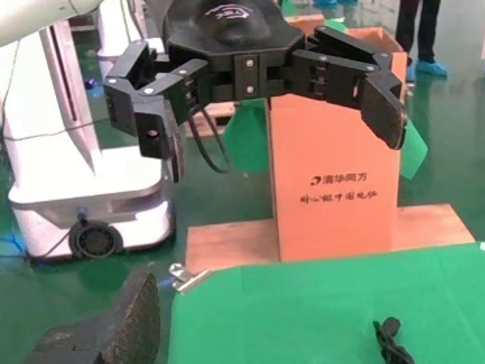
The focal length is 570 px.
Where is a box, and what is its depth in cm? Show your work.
Pixel: (333, 163)
Edges: (273, 179), (398, 170)
Size in pixels = √((398 - 273)² + (179 - 170)²) = 125 px
Actual size ≈ 39.3 cm
Depth = focal length · actual size / size in pixels = 570 · 39.3 / 125 = 179.2 cm
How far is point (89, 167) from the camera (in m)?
2.00
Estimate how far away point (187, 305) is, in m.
0.89
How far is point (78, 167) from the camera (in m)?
1.99
